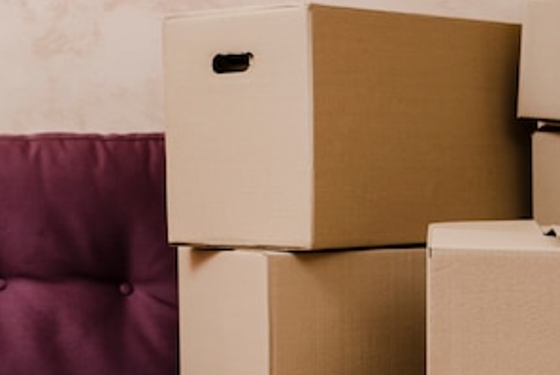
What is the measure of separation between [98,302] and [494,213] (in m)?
0.62

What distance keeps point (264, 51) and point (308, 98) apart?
0.09 m

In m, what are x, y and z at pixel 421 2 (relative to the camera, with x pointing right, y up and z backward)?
(0.25, 0.33, -2.07)

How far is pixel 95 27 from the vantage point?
2036mm

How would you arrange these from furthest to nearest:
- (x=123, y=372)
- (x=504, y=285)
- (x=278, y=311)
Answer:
(x=123, y=372)
(x=278, y=311)
(x=504, y=285)

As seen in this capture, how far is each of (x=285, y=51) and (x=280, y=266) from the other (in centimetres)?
27

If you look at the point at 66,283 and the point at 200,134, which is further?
the point at 66,283

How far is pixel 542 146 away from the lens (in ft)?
5.28

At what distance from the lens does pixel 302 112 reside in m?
1.40

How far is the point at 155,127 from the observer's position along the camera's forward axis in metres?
2.04

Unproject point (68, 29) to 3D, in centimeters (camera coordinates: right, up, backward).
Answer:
(-38, 29, -204)

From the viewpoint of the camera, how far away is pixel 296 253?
143 cm

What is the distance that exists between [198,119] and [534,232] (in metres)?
0.47

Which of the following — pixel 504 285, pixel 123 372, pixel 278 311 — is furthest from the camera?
pixel 123 372

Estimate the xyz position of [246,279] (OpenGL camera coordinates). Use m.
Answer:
(-0.04, -0.12, -1.45)

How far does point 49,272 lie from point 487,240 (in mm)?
810

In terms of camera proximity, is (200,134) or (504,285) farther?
(200,134)

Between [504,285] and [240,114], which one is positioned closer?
[504,285]

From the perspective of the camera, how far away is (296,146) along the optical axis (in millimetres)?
1408

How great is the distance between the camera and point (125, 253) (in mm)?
1789

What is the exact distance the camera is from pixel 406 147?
59.9 inches

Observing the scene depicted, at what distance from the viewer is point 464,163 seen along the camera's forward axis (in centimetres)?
160

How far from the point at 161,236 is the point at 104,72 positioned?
15.9 inches
